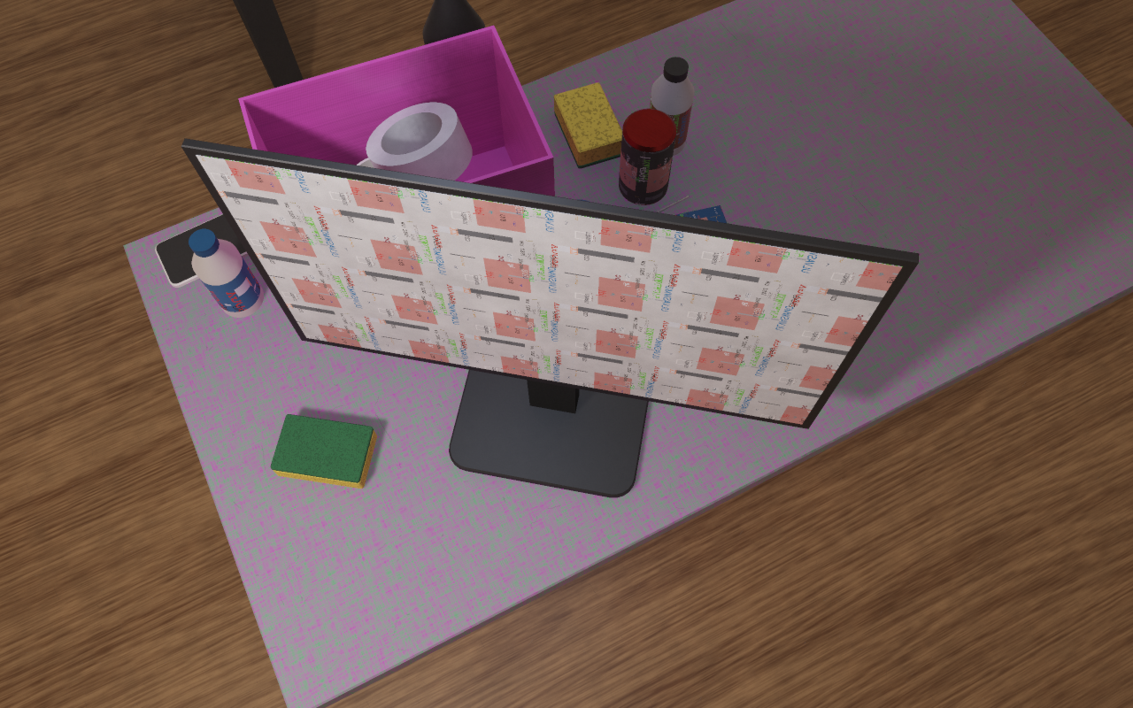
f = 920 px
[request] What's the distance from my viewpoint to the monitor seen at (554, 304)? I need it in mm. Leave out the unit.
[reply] 827
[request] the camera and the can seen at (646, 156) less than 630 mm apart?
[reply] no
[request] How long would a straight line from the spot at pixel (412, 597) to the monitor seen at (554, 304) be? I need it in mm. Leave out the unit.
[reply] 396
